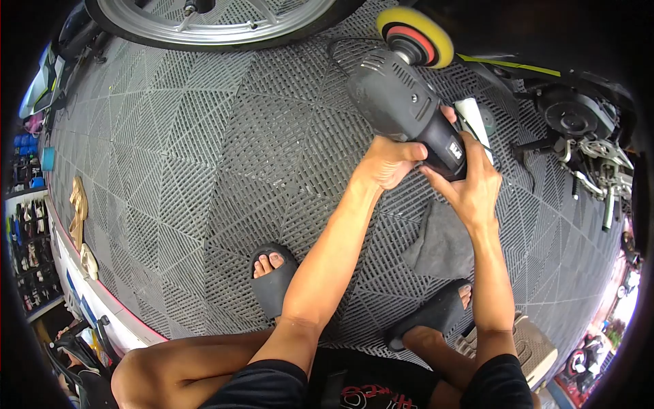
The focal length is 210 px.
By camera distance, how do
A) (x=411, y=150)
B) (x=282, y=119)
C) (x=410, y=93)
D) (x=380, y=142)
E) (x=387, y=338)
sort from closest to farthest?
1. (x=410, y=93)
2. (x=411, y=150)
3. (x=380, y=142)
4. (x=282, y=119)
5. (x=387, y=338)

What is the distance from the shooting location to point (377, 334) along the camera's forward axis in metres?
0.508

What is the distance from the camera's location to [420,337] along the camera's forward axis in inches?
16.10

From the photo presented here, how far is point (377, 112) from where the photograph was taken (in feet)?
0.593

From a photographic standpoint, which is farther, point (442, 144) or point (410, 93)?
point (442, 144)

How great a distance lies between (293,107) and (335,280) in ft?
1.229

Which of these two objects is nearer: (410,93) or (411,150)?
(410,93)

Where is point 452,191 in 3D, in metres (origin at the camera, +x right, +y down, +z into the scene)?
(0.165, -0.017, 0.243)

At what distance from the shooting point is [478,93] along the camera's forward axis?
1.342ft

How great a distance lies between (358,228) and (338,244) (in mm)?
36

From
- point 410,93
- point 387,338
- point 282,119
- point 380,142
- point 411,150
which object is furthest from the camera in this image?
point 387,338

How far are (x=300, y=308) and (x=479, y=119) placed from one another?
535mm

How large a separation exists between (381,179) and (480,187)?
13.4cm

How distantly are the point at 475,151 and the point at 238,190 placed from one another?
1.540ft

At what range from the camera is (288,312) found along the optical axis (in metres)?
0.264

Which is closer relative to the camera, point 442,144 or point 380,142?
point 442,144

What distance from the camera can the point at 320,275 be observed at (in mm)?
274

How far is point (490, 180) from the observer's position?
8.17 inches

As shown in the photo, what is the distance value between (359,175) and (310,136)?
0.702 ft

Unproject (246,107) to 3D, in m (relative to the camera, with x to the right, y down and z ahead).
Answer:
(-0.194, -0.233, 0.436)

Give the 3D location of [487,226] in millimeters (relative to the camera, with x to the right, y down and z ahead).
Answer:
(226, 30, 234)

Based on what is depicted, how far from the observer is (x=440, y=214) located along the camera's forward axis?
42.6cm

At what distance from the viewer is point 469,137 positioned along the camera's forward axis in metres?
0.211
